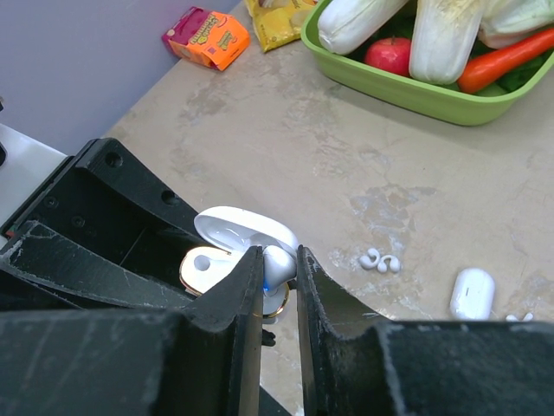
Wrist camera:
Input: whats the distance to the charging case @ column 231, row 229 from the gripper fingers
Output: I estimate 25 millimetres.
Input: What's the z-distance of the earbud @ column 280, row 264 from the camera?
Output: Approximately 143 millimetres.
